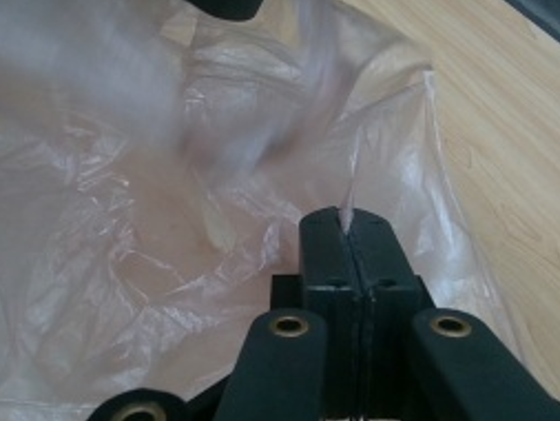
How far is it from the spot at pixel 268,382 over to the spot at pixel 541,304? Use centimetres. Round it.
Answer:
~29 centimetres
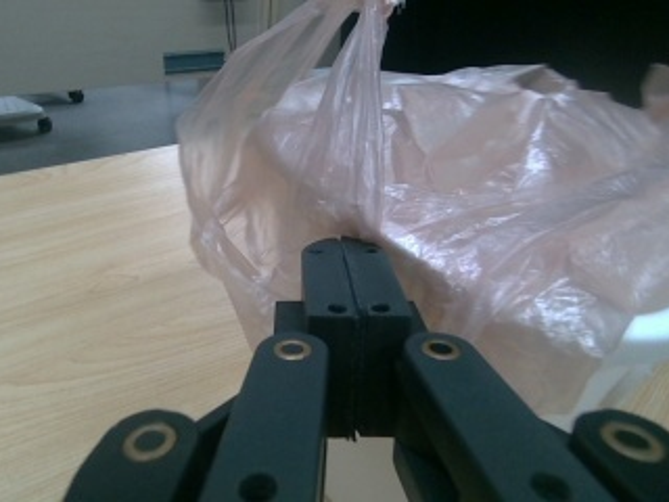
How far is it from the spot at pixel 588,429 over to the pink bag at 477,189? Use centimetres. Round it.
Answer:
~10 centimetres
